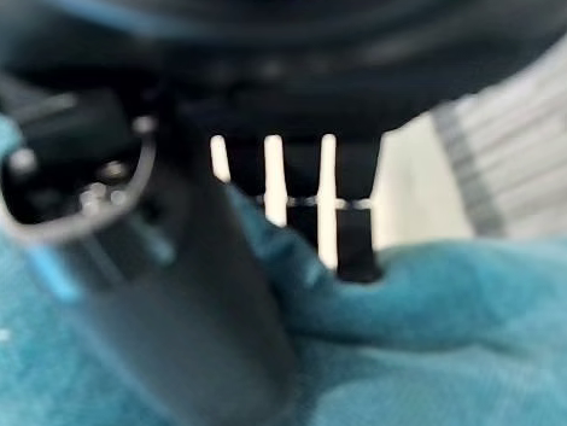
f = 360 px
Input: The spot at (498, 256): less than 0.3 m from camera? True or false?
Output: true
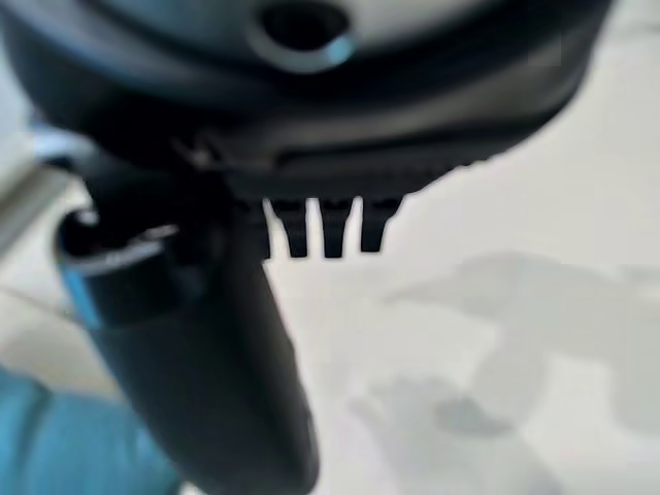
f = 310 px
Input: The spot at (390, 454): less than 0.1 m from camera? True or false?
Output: false
